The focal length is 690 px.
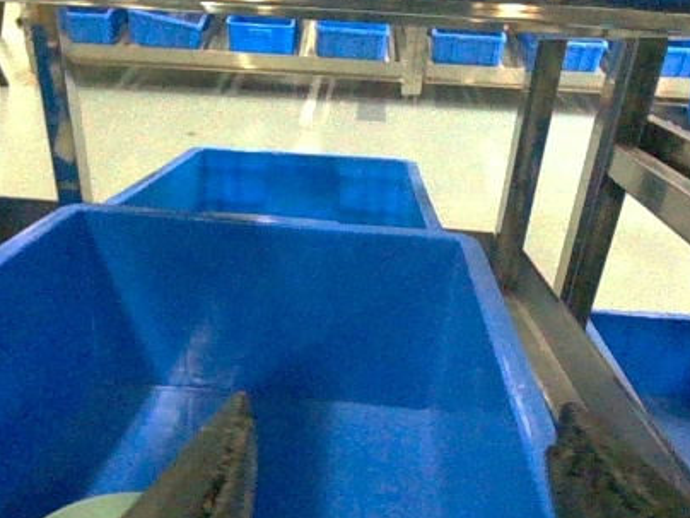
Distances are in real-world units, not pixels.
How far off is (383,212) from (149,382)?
1.600ft

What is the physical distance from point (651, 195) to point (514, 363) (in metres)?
0.499

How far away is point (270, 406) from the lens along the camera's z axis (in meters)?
0.618

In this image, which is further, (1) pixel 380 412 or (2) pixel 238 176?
(2) pixel 238 176

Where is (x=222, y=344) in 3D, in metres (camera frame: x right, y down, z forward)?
(-0.111, 0.078, 0.619)

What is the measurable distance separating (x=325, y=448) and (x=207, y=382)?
0.137 metres

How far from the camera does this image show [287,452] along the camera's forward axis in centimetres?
56.0

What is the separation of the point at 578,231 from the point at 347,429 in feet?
1.692

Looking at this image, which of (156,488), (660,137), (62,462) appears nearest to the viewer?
(156,488)

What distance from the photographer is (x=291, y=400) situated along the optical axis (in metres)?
0.625

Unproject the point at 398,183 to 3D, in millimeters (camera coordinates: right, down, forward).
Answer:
(78, -110, 998)

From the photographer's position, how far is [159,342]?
0.624m

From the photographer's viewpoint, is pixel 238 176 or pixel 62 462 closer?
pixel 62 462

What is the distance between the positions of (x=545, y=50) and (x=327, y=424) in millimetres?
565

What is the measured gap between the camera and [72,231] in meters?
0.571

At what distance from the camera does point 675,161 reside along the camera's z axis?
0.806 m

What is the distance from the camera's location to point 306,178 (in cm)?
100.5

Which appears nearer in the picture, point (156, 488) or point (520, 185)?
point (156, 488)

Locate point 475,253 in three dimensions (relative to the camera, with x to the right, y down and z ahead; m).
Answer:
(0.105, -0.004, 0.548)

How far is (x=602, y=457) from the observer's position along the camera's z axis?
8.3 cm

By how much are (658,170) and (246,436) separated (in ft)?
2.596

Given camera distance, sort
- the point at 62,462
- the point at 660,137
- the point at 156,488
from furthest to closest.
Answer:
the point at 660,137 → the point at 62,462 → the point at 156,488

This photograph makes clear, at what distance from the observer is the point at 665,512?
7.5 centimetres
